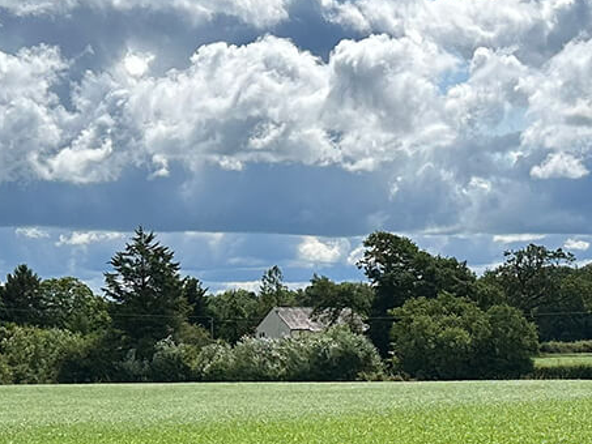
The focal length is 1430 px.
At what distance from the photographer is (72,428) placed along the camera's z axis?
184ft

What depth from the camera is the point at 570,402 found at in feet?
198

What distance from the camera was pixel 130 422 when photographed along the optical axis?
59146 mm

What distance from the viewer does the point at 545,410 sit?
5539 centimetres

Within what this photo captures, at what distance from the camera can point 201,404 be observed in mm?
74389

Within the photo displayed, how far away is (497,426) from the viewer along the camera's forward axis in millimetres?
47788
